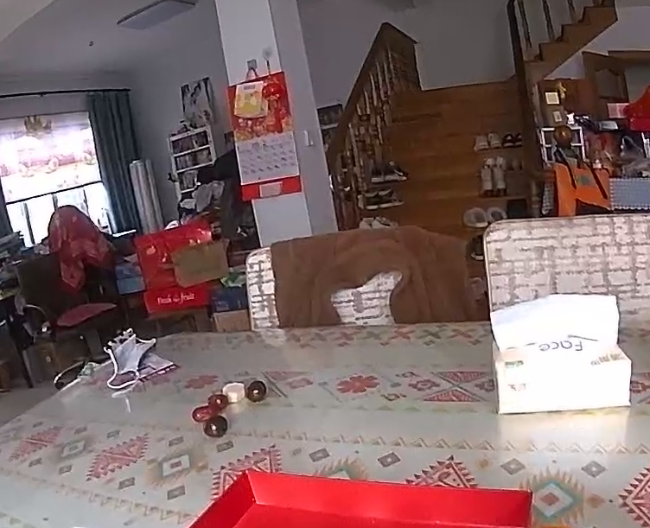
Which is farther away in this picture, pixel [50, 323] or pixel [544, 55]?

Pixel [544, 55].

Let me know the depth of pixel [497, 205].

3.55m.

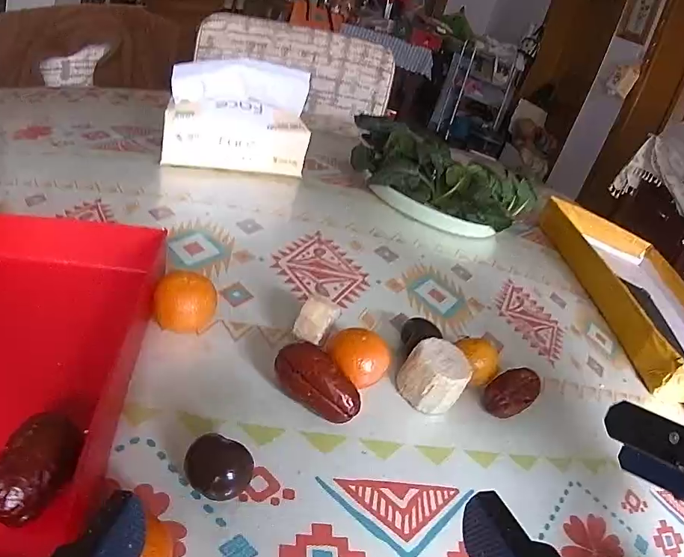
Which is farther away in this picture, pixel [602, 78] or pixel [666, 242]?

Pixel [602, 78].

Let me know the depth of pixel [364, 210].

0.45m.

